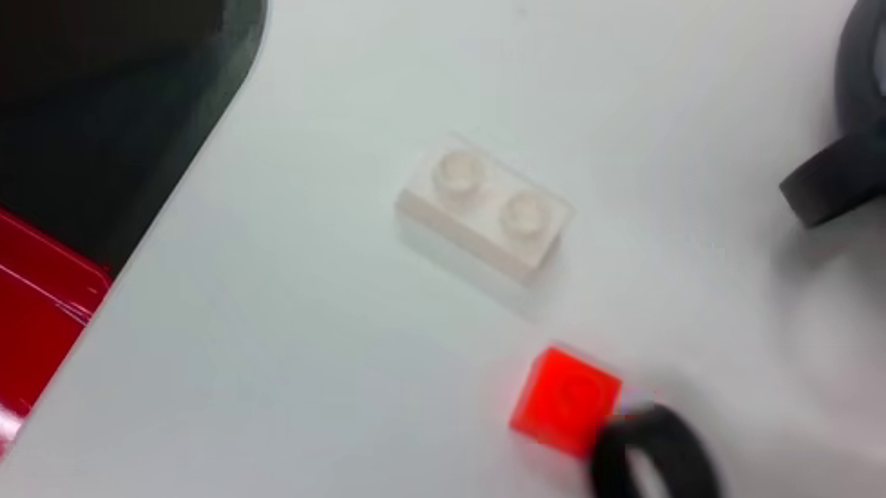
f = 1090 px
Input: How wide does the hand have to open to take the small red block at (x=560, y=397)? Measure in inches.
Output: About 0.6 inches across.
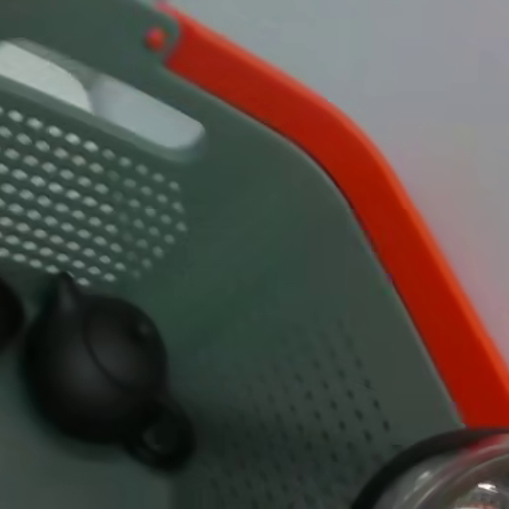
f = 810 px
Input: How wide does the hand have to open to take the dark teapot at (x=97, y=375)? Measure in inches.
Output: About 3.5 inches across.
